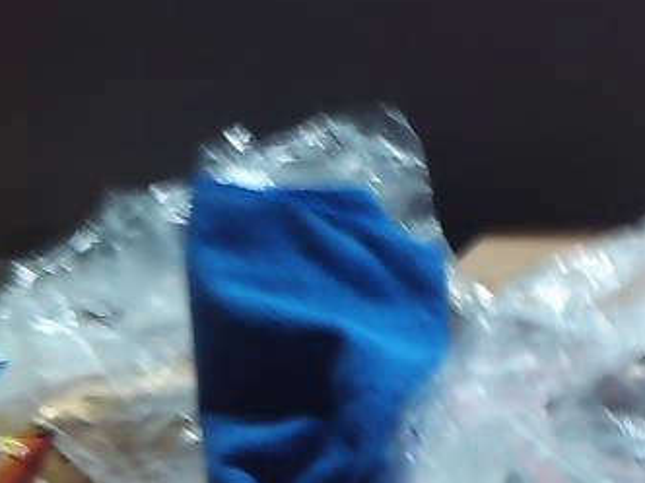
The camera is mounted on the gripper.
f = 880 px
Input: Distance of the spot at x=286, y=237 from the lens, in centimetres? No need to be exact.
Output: 51 centimetres
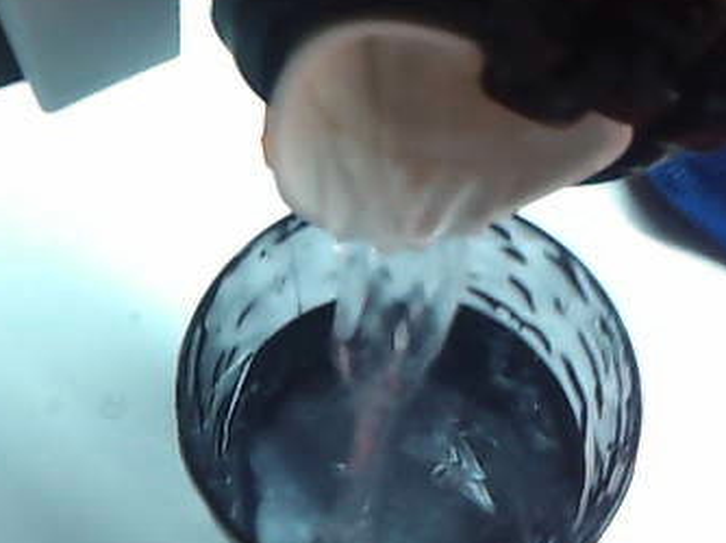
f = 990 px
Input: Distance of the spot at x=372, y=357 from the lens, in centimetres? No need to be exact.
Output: 21 centimetres
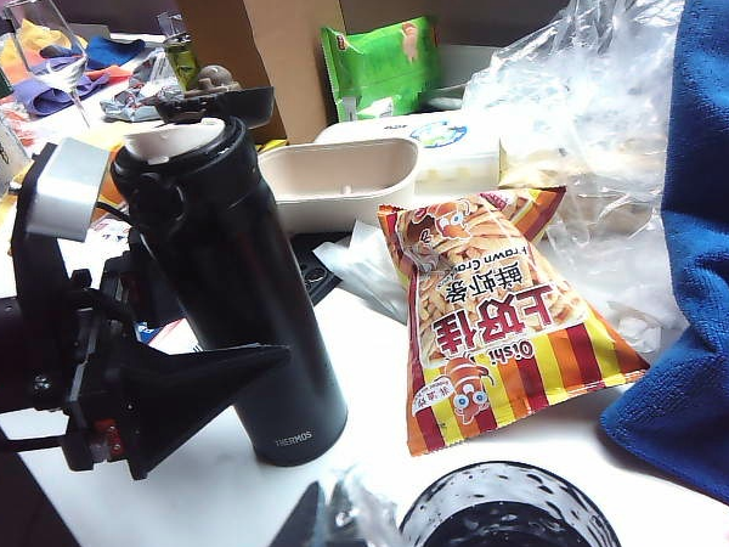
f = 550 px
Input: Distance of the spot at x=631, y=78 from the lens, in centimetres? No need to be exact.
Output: 45 centimetres
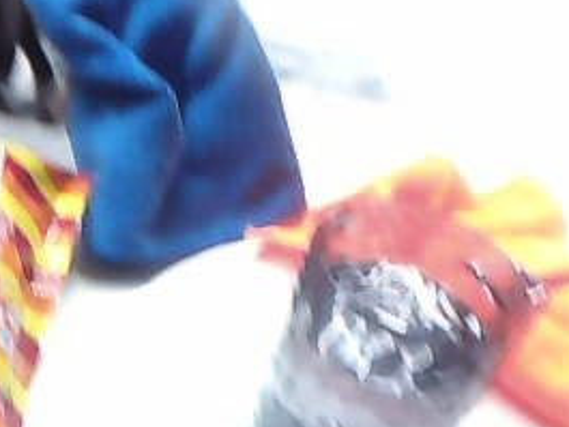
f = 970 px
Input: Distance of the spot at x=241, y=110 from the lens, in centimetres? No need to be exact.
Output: 46 centimetres
